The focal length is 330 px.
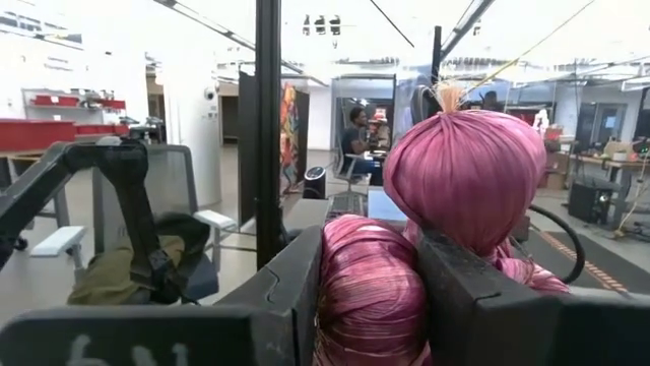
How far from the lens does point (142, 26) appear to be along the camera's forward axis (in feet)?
14.50

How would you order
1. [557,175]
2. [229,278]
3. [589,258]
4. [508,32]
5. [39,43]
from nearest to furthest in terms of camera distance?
[229,278]
[589,258]
[39,43]
[508,32]
[557,175]

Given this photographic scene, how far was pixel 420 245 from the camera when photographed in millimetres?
94

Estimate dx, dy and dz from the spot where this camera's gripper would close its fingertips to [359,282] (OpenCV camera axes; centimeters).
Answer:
(-0.3, 0.6, -2.2)

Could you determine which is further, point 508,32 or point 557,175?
point 557,175

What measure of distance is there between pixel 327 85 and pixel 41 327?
5.74m

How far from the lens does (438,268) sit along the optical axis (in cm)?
7.9

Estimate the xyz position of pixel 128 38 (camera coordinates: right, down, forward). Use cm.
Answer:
(-270.9, -202.0, 442.5)

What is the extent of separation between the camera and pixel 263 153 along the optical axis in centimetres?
57.6

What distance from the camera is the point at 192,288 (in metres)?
1.52

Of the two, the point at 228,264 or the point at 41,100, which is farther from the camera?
the point at 41,100

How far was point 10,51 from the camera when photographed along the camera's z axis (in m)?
3.98

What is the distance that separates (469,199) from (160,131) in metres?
5.48

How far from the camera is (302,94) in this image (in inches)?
212.71

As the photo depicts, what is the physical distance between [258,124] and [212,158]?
15.846ft

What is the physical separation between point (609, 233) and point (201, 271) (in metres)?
5.08

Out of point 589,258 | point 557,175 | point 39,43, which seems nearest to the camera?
point 589,258

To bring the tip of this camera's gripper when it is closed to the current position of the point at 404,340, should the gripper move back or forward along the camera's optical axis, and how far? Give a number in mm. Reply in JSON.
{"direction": "back", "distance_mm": 25}

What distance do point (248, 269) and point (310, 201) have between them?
1580 mm

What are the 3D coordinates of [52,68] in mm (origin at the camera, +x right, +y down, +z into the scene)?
(-3633, -1567, 4305)

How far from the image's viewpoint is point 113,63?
14.778 ft

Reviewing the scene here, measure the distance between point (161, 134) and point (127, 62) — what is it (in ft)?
3.43

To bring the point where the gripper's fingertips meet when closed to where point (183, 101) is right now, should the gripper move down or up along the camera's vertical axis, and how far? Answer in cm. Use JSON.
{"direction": "up", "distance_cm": 124.7}

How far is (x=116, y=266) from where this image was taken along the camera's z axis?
149.7 centimetres

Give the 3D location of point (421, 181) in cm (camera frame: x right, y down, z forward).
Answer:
(2.8, -0.2, 10.2)

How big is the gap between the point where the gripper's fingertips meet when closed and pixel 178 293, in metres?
0.74

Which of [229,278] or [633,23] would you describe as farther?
[633,23]
